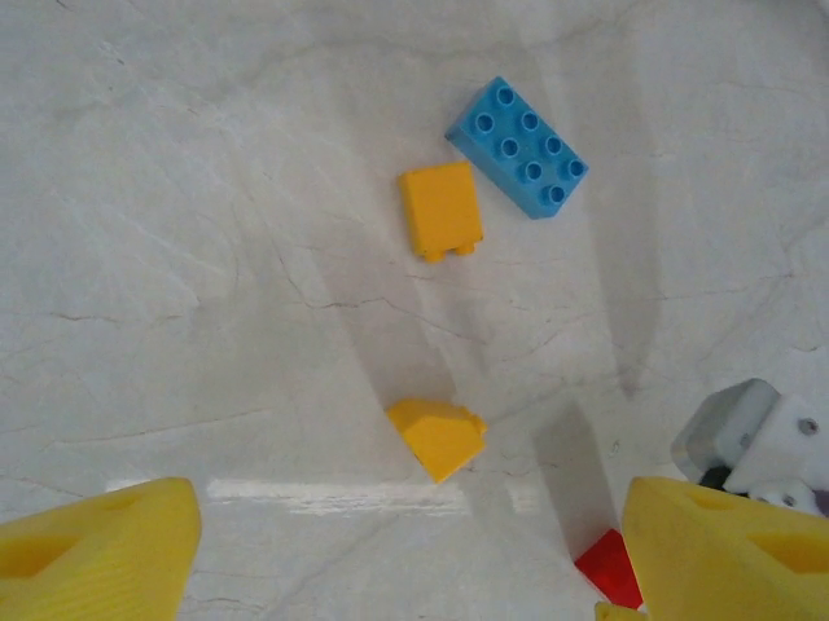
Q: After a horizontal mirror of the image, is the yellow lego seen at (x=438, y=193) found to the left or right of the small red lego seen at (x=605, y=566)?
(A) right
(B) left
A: A
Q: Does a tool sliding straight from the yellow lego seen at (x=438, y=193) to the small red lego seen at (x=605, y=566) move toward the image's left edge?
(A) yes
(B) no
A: B
